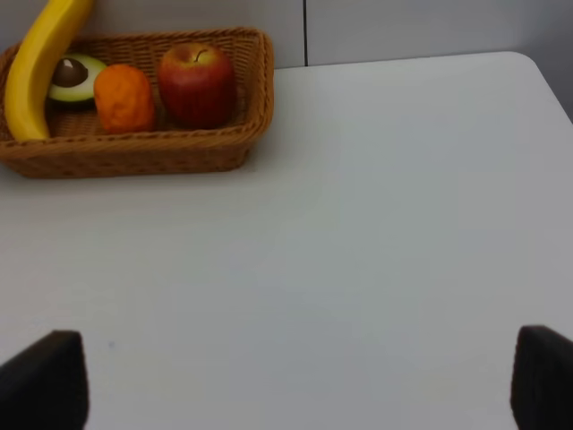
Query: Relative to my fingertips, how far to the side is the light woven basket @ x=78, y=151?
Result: Roughly 0.191 meters left.
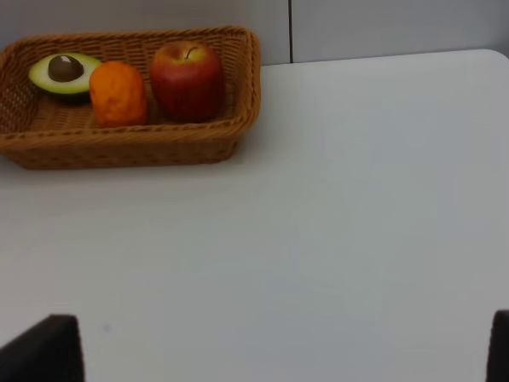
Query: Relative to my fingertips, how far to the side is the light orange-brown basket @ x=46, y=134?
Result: Roughly 0.219 meters left.
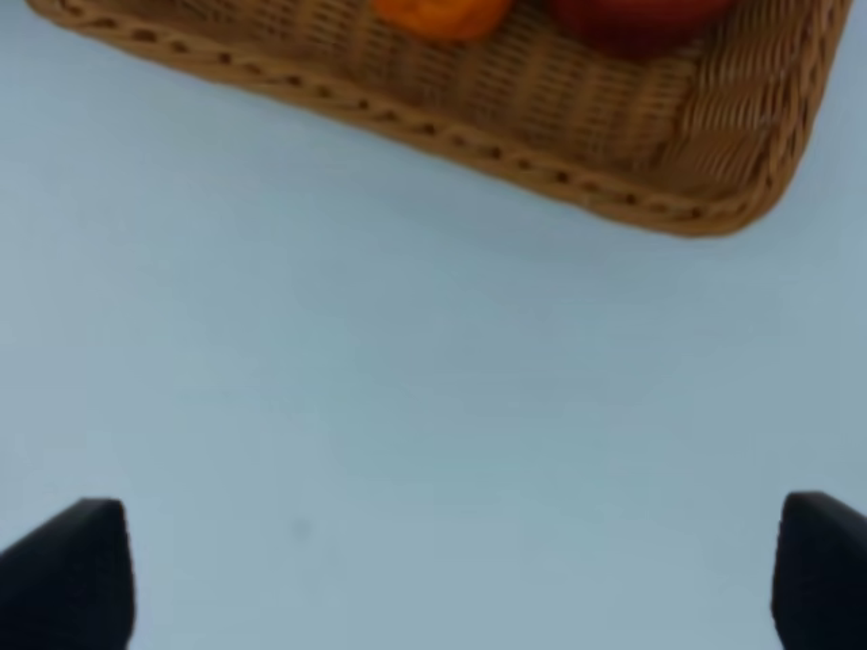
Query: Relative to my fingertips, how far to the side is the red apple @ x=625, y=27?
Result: Roughly 0.071 meters right.
